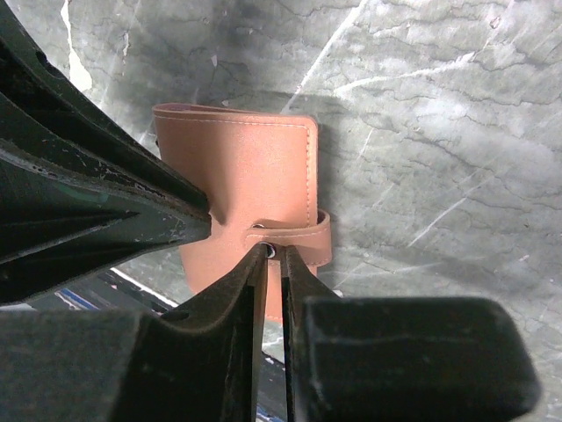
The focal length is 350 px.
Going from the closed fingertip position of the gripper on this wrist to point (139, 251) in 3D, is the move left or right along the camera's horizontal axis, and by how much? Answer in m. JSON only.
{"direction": "left", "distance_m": 0.057}

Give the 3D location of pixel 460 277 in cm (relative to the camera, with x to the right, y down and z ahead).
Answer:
(7.3, 2.9, 14.5)

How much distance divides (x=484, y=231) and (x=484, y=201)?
13mm

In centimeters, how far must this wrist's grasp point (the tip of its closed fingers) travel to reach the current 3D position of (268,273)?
1.8

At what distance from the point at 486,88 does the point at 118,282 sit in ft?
0.844

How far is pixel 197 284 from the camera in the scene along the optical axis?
192 millimetres

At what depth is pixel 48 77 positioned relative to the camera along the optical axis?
109 millimetres

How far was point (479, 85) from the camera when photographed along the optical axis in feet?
0.367

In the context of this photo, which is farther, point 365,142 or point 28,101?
point 365,142

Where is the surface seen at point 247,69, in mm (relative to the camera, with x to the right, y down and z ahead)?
(-17, -57, 141)

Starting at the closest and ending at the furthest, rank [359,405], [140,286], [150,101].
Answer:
[359,405] → [150,101] → [140,286]

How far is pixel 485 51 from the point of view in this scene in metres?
0.107

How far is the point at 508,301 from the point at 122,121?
0.661 ft

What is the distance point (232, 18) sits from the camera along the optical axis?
0.134m

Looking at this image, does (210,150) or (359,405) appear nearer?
(359,405)

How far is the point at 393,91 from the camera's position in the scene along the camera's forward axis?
4.84 inches

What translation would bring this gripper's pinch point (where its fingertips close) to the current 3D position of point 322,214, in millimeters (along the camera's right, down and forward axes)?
(19, -14, 4)

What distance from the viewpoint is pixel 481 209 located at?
129 mm

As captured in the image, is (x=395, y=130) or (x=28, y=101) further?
(x=395, y=130)

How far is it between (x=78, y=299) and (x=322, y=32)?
287 millimetres

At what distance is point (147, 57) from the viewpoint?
157 millimetres

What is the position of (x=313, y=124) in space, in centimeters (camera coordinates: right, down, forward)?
(1.0, -3.1, 12.6)

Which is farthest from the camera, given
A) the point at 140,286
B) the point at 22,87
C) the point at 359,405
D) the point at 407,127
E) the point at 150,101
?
the point at 140,286

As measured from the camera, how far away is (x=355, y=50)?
122mm

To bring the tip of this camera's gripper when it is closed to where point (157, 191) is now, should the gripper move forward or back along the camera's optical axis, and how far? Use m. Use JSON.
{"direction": "back", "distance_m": 0.022}

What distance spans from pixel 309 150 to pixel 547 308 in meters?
0.113

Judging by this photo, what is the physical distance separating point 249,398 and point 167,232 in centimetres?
7.8
